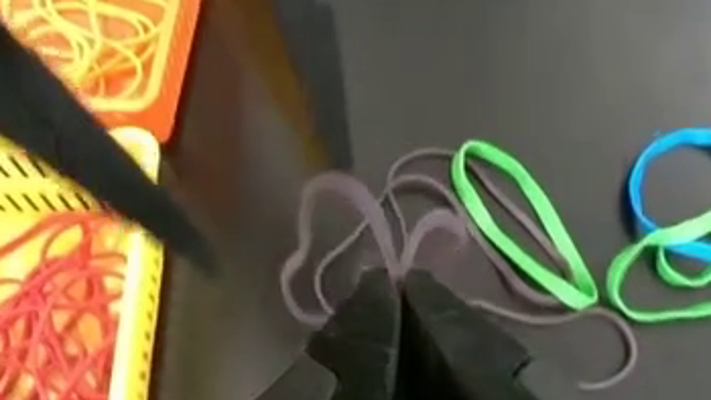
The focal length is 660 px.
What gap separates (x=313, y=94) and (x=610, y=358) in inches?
7.06

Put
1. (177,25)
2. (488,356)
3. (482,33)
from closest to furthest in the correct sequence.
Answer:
(488,356) < (177,25) < (482,33)

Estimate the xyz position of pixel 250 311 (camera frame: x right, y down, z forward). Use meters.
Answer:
(-0.040, 0.043, 0.255)

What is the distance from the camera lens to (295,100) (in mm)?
120

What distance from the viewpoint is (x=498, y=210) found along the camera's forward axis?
265mm

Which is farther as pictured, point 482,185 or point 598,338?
point 482,185

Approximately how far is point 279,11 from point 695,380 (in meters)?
0.21

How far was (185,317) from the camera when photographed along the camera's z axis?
0.26m

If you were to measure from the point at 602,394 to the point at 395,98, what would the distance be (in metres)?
0.14

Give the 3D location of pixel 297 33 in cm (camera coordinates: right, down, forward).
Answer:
(-1.0, -2.9, 11.2)

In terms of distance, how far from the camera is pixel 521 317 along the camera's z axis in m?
0.25

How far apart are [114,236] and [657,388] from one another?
0.21m

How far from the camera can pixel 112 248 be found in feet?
0.85

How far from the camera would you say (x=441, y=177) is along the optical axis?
271 mm

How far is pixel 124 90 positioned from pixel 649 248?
0.23 metres

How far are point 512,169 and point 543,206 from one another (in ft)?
0.06

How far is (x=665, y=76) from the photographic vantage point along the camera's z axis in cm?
28.4

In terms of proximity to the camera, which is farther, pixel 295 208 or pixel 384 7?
pixel 384 7

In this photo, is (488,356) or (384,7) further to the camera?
(384,7)

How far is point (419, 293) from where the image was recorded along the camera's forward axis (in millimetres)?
95

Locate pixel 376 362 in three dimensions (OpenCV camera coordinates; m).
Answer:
(0.002, 0.018, 0.072)

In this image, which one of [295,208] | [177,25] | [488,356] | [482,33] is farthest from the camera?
[482,33]

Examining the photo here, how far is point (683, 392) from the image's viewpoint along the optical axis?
240 millimetres
